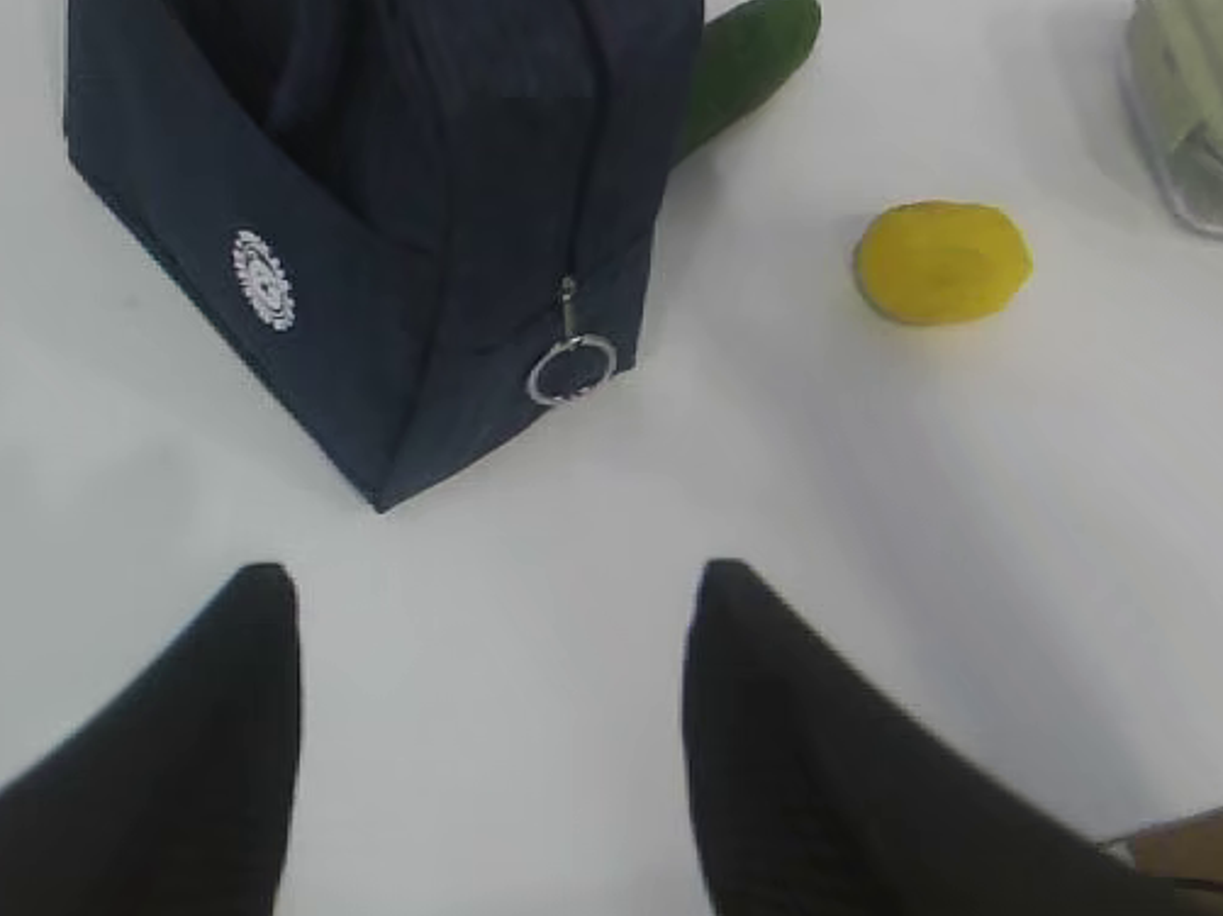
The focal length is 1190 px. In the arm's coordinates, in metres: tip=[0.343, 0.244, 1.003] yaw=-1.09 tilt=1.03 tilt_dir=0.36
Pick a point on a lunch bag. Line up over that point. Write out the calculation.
Lunch bag: at (398, 81)
Going straight down, the gripper lands: below the picture
Gap right in the picture: about -0.011 m
Gap up in the picture: about 0.137 m
Picture right, in the arm's axes = (cos(yaw), sin(yaw)) = (cos(-1.09), sin(-1.09)) = (0.462, -0.887)
Picture up, in the arm's axes = (-sin(yaw), cos(yaw)) = (0.887, 0.462)
Move = gap right * picture right + gap up * picture up = -0.011 * (0.462, -0.887) + 0.137 * (0.887, 0.462) = (0.116, 0.073) m
Goal = tip + move = (0.343, 0.244) + (0.116, 0.073) = (0.459, 0.317) m
Length of the move = sqrt(0.116^2 + 0.073^2) = 0.137 m
Lined up already (within 0.02 m)? 0.137 >= 0.02, so no
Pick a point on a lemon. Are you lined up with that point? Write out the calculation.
Lemon: at (944, 264)
Going straight down, the gripper lands: below the picture
Gap right in the picture: about 0.187 m
Gap up in the picture: about 0.220 m
Picture right, in the arm's axes = (cos(yaw), sin(yaw)) = (cos(-1.09), sin(-1.09)) = (0.462, -0.887)
Picture up, in the arm's axes = (-sin(yaw), cos(yaw)) = (0.887, 0.462)
Move = gap right * picture right + gap up * picture up = 0.187 * (0.462, -0.887) + 0.220 * (0.887, 0.462) = (0.282, -0.064) m
Goal = tip + move = (0.343, 0.244) + (0.282, -0.064) = (0.625, 0.180) m
Length of the move = sqrt(0.282^2 + (-0.064)^2) = 0.289 m
Lined up (within 0.02 m)? 0.289 >= 0.02, so no
